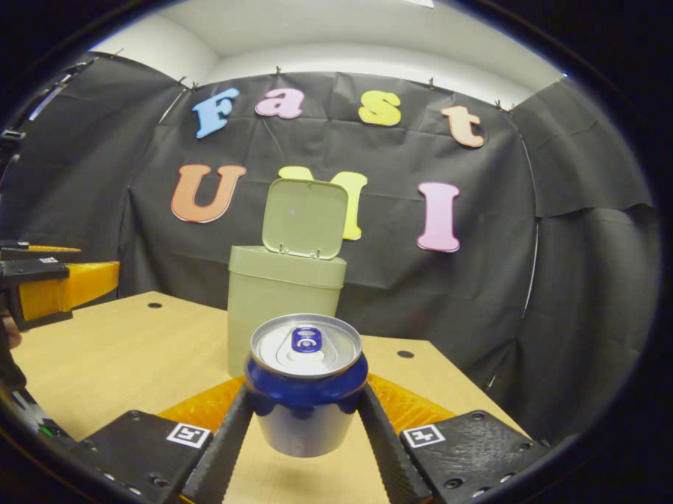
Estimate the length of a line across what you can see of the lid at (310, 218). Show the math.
True span ≈ 19.7 cm
Endpoints: (264, 212), (344, 223)
Apparent span = sqrt((344 - 264)^2 + (223 - 212)^2) = 81 px
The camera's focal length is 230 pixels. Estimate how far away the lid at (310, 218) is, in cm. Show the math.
Depth = focal length * true span / apparent span = 230 * 19.7 / 81 = 55.9 cm
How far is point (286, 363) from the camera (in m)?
0.096
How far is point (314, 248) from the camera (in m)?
0.564
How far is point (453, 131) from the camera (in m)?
0.688
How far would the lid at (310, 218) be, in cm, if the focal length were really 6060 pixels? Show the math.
Depth = focal length * true span / apparent span = 6060 * 19.7 / 81 = 1473.9 cm
